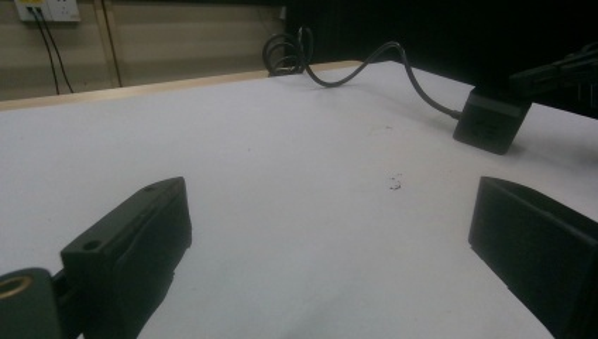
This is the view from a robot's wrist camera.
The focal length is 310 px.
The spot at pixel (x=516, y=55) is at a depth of 71.4 cm.
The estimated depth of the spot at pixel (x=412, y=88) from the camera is 52.7 cm.
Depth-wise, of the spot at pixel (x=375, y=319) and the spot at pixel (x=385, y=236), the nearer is the spot at pixel (x=375, y=319).
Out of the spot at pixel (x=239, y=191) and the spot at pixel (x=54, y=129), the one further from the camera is the spot at pixel (x=54, y=129).
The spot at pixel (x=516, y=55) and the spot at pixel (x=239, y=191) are 78.7 cm apart.
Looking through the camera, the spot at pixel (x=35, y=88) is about 117.1 cm away.
